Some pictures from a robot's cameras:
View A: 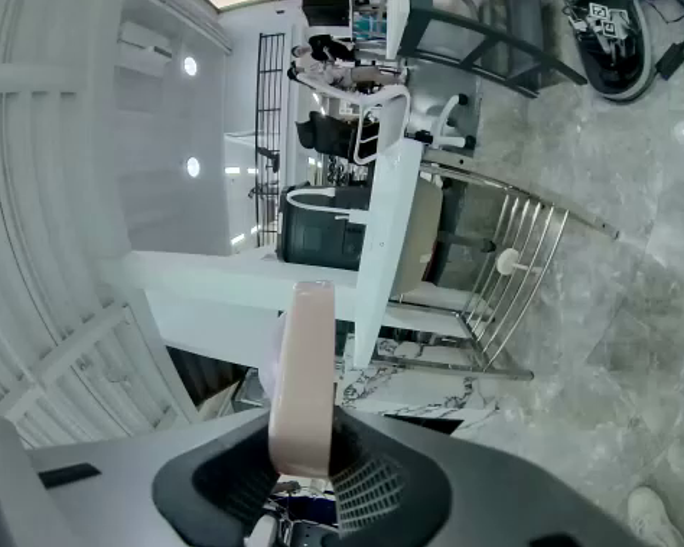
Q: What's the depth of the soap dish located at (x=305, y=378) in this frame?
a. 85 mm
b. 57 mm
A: a
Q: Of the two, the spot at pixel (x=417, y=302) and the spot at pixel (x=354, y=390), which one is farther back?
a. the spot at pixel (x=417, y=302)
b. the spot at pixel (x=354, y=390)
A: a
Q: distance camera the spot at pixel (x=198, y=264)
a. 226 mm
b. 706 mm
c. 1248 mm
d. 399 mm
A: c
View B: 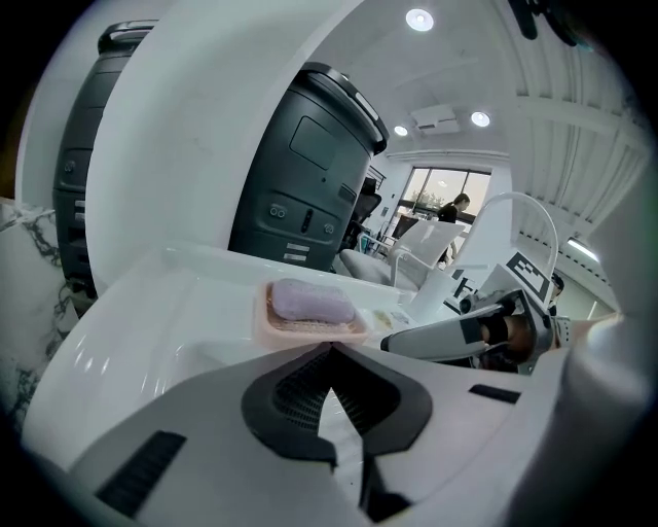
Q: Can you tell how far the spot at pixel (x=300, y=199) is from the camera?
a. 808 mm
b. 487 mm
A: b
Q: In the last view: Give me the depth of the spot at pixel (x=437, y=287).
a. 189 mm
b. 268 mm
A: b
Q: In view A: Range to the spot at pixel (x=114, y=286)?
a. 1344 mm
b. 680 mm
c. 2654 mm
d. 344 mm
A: a
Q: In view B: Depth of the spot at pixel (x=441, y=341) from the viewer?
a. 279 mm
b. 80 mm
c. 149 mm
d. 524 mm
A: b
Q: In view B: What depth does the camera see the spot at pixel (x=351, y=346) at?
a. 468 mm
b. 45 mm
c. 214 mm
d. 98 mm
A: d
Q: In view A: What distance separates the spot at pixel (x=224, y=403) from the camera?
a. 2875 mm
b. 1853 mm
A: a
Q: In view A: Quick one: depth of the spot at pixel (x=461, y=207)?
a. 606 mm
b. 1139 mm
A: b
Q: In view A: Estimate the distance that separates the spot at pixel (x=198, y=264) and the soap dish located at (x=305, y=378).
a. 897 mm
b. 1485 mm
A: b
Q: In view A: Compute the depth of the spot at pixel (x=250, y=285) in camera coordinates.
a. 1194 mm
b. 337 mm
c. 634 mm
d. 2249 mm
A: a
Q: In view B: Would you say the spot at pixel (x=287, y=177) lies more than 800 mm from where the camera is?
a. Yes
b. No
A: b
